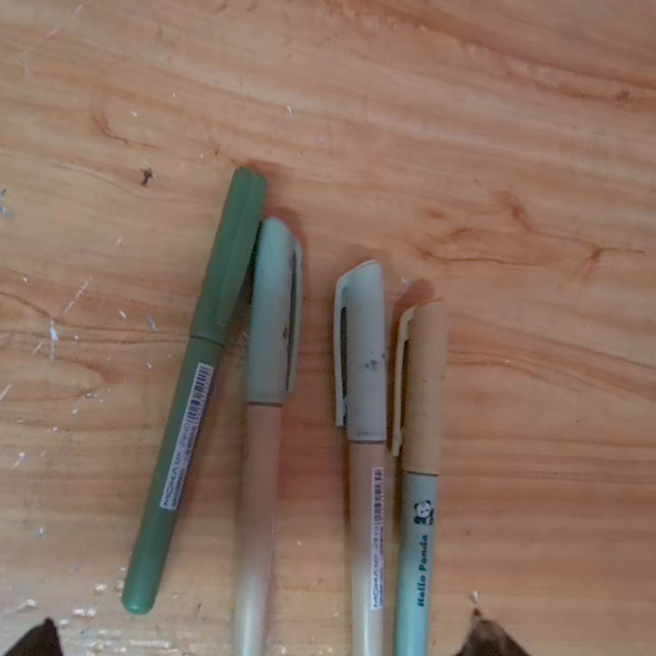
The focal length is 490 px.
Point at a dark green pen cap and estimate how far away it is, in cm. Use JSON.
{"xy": [237, 230], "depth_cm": 16.1}
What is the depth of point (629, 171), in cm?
21.2
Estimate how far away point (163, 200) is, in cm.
16.7
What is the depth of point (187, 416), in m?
0.154
